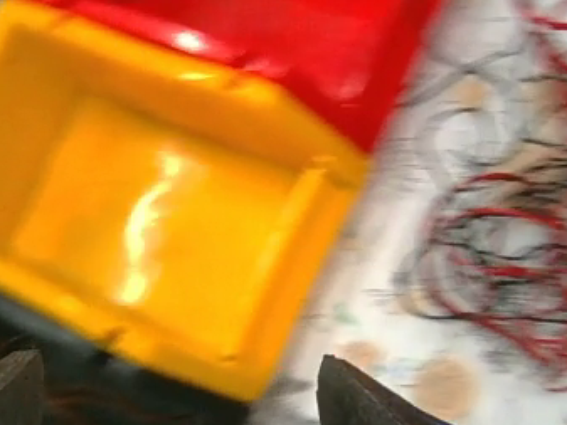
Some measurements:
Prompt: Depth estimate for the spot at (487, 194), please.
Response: 32.7 cm

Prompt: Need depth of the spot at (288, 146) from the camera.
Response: 30.1 cm

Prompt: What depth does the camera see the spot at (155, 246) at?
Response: 33.9 cm

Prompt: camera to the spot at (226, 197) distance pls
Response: 34.0 cm

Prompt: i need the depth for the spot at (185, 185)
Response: 34.5 cm

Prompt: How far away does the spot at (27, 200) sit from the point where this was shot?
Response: 35.2 cm

